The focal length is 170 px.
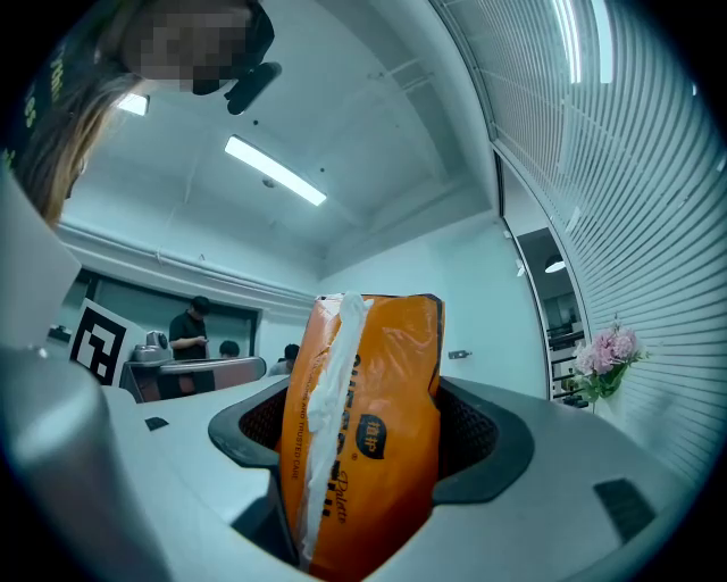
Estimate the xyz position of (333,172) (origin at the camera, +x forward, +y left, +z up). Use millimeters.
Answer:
(2137, 442, 1671)

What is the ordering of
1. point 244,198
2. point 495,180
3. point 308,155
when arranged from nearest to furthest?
point 495,180
point 308,155
point 244,198

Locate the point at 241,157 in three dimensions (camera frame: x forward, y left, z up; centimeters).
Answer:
(119.1, 118.4, 127.5)

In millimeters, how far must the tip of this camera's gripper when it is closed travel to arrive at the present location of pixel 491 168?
1819

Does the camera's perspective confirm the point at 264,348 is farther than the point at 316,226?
No

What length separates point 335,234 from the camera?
331.9 centimetres

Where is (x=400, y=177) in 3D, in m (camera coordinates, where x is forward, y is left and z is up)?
(2.351, -0.553, 1.733)

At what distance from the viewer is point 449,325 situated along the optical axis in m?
1.67

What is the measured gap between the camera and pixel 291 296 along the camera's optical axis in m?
2.54

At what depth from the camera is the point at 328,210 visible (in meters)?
2.75

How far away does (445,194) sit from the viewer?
212.5cm

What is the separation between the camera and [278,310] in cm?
268.4

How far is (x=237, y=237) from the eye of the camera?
7.363 ft

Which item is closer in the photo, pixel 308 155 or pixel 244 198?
pixel 308 155

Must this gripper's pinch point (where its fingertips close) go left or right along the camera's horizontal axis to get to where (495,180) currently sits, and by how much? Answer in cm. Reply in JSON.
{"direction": "right", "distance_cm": 117.0}

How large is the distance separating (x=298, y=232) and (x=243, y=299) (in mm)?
1585

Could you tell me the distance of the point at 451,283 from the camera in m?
1.76

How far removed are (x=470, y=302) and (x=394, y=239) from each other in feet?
4.65

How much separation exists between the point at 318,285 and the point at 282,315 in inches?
36.34

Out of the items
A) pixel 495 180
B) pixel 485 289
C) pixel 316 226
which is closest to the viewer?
pixel 495 180

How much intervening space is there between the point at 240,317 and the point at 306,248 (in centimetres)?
174.6

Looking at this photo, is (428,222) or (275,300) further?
(275,300)

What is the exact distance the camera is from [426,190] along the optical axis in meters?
2.35

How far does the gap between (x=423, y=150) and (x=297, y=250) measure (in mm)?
2631

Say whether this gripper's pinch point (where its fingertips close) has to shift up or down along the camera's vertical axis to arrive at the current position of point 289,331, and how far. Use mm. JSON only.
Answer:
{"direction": "down", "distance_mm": 651}

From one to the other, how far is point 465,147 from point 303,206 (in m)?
2.46

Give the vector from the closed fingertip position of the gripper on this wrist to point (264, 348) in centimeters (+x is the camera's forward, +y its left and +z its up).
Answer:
(221.5, 152.0, -83.5)
